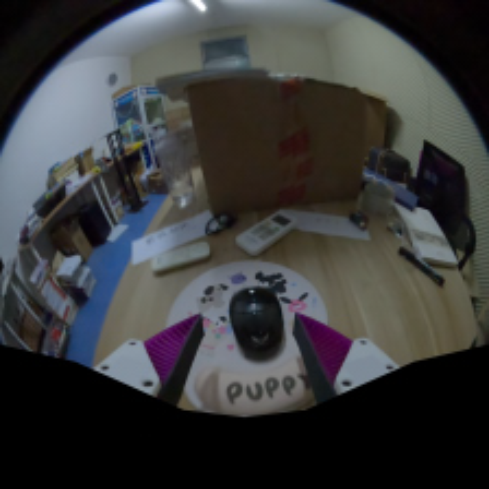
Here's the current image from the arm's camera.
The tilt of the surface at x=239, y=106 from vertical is 1°.
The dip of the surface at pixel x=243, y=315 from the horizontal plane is 22°.
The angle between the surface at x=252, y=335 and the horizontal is 35°.
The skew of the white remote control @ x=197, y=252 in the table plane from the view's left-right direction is 17°.
